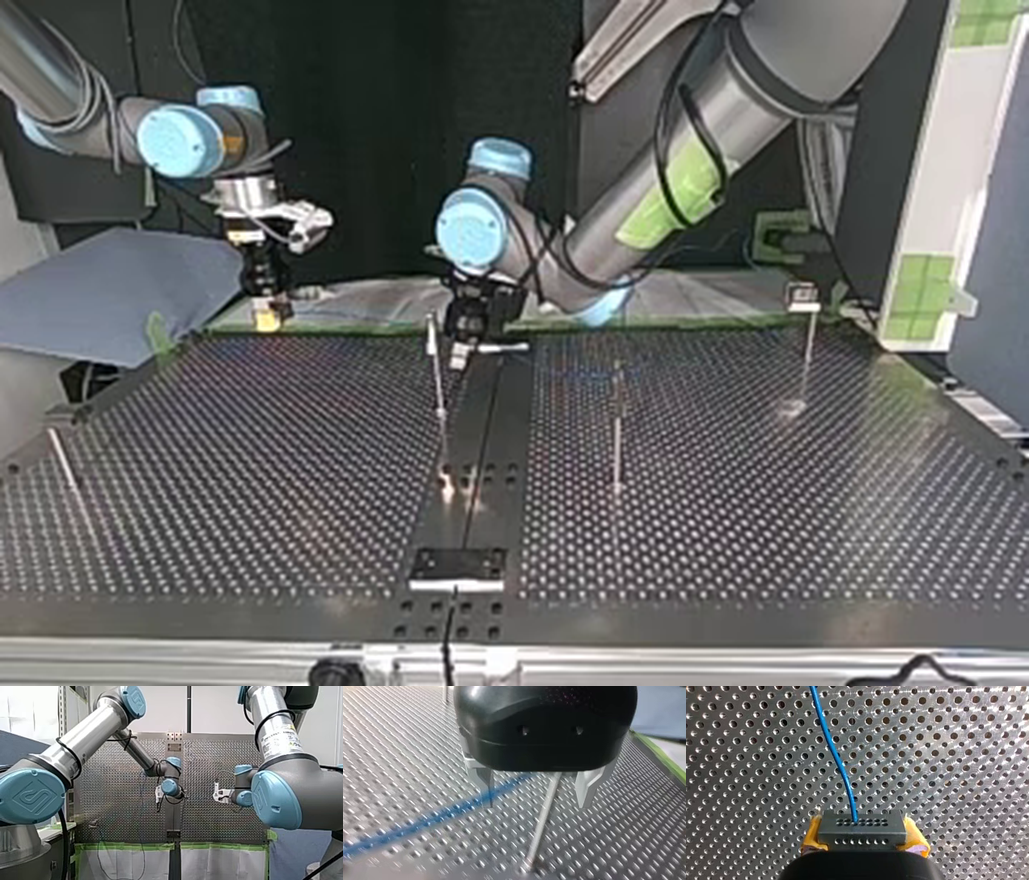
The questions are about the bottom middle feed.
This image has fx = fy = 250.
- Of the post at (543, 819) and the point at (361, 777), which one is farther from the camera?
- It would be the point at (361, 777).
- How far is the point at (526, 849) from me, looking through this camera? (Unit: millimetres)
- Roughly 263 mm.
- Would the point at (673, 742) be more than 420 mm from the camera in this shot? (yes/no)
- Yes.
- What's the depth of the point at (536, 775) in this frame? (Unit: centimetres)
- It's roughly 40.7 cm from the lens.
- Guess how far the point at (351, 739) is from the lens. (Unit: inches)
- The camera is 14.8 in from the point at (351, 739).
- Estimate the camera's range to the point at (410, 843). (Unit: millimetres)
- The camera is 237 mm from the point at (410, 843).
